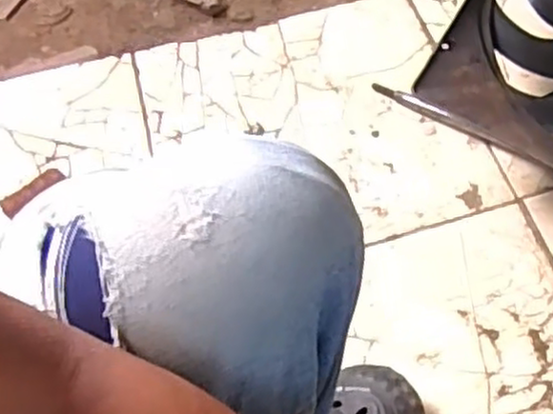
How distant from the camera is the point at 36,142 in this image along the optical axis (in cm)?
92.8

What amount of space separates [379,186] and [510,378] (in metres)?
0.262

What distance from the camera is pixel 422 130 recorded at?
2.906 feet

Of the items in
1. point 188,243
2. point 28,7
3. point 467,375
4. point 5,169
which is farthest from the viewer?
point 28,7

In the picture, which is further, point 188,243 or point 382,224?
point 382,224

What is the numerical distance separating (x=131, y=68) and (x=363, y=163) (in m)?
0.345

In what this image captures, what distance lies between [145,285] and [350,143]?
23.57 inches

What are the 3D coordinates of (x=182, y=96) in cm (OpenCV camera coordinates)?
(-11.9, -14.5, 96.5)

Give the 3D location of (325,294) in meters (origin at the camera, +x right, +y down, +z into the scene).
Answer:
(0.024, 0.041, 0.348)

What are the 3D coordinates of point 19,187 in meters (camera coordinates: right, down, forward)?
(-0.298, -0.027, 0.917)

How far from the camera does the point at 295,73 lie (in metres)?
0.971

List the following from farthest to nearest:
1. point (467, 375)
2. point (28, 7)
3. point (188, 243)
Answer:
1. point (28, 7)
2. point (467, 375)
3. point (188, 243)

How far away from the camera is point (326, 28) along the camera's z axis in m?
0.993

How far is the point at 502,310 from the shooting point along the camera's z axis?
2.478 feet

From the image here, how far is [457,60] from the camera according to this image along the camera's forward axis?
0.778m

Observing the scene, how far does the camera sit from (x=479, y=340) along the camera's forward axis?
746mm

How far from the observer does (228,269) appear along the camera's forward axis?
0.319m

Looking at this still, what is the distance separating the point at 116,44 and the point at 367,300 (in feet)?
1.635

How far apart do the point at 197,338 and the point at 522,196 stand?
0.594 meters

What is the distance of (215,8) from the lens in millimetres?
1012

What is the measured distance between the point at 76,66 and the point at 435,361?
23.21 inches

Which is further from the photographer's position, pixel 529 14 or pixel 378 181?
pixel 529 14
